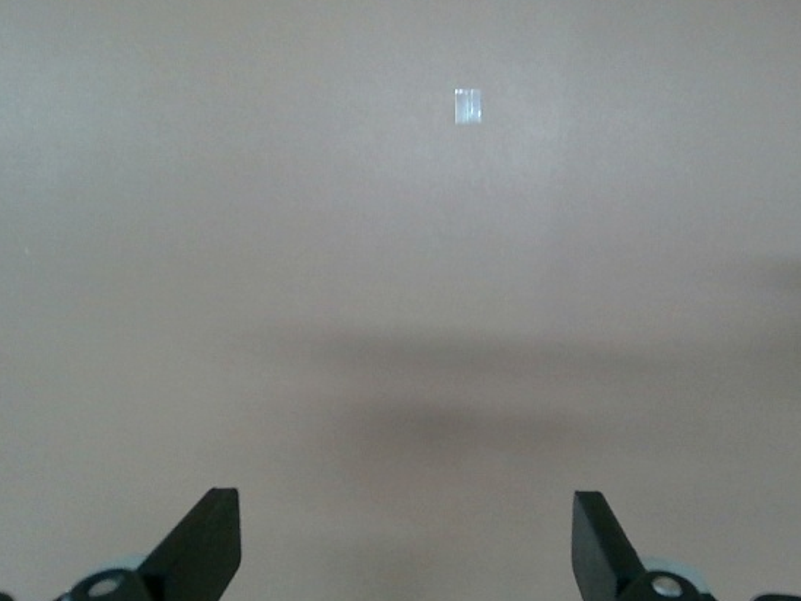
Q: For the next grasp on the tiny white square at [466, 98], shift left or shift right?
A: Right.
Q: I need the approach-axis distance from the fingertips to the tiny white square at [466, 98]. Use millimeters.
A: Approximately 386 millimeters.
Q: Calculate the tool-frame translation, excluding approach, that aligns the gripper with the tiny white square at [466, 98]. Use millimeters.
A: 31 millimeters right; 207 millimeters up.
